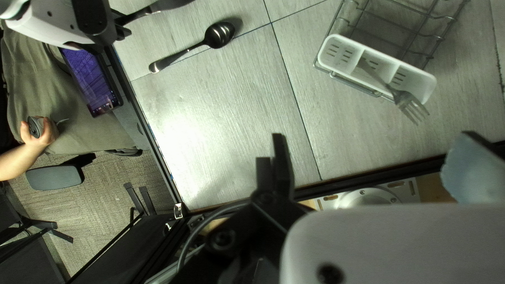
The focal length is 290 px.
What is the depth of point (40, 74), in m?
0.885
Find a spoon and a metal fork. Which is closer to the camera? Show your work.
Spoon: at (220, 33), depth ≈ 48.3 cm
Metal fork: at (411, 106), depth ≈ 35.7 cm
Depths: 35.7 < 48.3
Answer: metal fork
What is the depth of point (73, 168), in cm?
93.5
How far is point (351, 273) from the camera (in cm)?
6.8
